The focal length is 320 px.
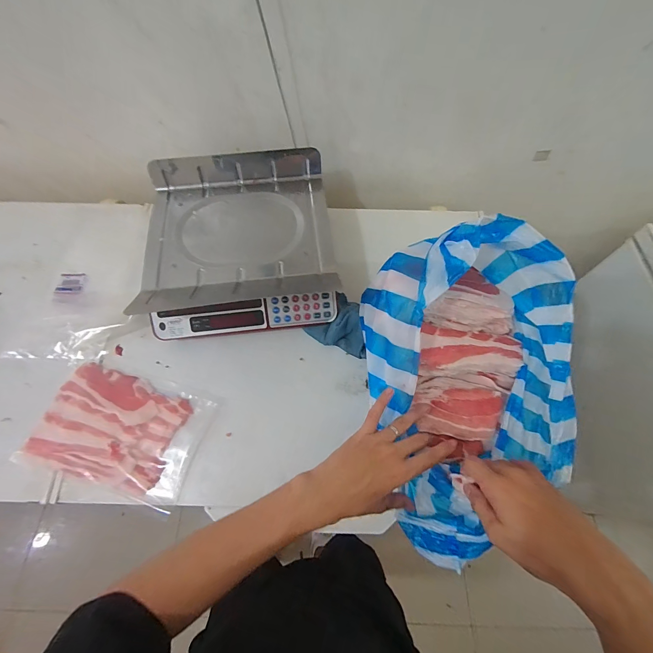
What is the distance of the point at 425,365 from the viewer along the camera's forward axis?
1.514ft

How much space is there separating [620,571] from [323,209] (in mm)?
628

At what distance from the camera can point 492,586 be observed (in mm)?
1259

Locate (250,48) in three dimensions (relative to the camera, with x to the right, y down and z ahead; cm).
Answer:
(-13.0, -47.6, 54.8)

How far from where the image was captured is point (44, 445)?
0.547m

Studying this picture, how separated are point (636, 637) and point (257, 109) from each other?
0.867 metres

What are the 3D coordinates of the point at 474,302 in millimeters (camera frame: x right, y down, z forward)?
(215, -35, 465)

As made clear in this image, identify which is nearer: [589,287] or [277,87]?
[277,87]

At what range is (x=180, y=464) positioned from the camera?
0.541 metres

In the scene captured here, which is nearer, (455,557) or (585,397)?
(455,557)

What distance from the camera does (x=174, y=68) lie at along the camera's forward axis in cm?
60.8

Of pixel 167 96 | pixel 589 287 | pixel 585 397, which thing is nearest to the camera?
pixel 167 96

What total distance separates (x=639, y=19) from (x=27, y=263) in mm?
1286

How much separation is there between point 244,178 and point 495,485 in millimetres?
676

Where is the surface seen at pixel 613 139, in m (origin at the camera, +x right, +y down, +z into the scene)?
(0.634, -0.414, 0.708)

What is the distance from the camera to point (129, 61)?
0.595 m

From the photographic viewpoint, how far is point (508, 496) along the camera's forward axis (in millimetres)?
322

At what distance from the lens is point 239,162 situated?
0.649 meters

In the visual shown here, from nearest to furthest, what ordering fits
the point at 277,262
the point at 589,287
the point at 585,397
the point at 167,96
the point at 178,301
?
the point at 178,301 → the point at 277,262 → the point at 167,96 → the point at 589,287 → the point at 585,397

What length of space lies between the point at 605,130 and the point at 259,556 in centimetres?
100.6

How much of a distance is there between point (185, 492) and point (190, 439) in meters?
0.083

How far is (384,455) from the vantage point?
0.378m

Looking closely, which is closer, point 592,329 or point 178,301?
point 178,301
